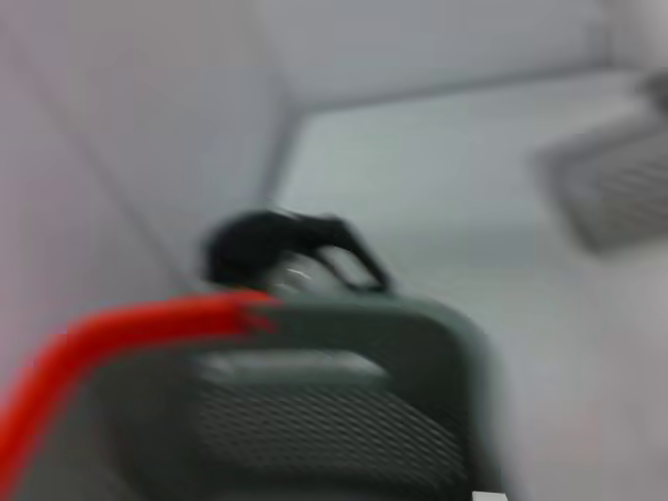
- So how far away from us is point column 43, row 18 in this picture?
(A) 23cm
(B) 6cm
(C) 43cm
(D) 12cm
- (C)
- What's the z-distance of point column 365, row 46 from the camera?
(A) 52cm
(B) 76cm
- (B)
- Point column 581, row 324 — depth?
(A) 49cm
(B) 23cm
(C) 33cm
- (A)
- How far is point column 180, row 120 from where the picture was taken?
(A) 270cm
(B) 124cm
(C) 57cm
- (C)
